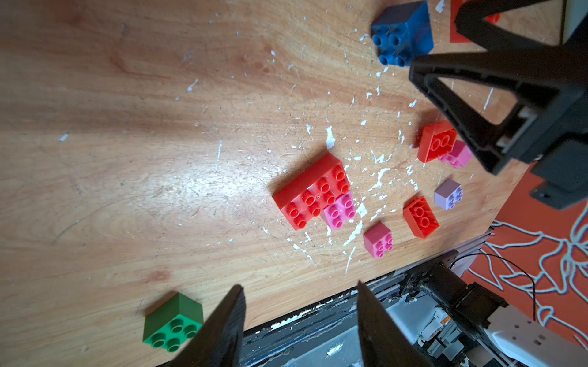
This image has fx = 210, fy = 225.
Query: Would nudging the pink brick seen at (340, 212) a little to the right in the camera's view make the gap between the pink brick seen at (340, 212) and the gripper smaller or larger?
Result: Larger
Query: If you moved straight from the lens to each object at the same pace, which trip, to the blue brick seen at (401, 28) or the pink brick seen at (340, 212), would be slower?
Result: The pink brick
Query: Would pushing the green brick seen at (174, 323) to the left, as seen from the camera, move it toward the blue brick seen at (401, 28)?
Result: No
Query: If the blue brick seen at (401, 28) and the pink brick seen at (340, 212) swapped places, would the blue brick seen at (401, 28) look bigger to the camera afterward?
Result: No
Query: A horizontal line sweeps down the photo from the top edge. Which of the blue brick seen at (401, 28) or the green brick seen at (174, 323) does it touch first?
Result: The blue brick
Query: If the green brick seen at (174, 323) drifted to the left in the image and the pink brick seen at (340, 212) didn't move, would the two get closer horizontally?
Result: No
